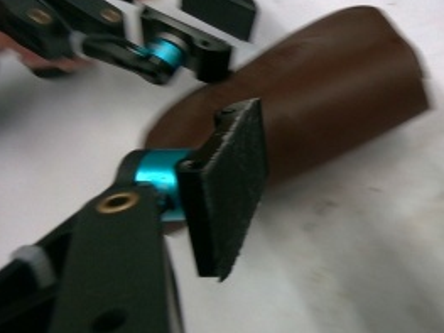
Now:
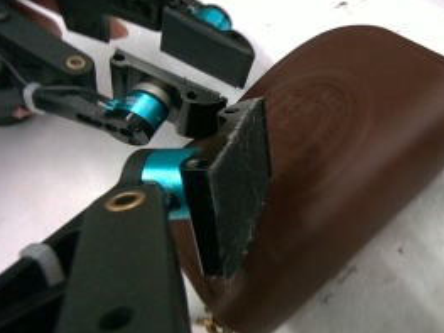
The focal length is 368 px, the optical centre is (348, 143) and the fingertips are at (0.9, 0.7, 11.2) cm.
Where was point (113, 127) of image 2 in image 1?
[142, 69]
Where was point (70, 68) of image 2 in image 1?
[105, 19]
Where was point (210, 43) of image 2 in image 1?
[220, 1]
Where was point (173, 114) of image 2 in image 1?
[189, 59]
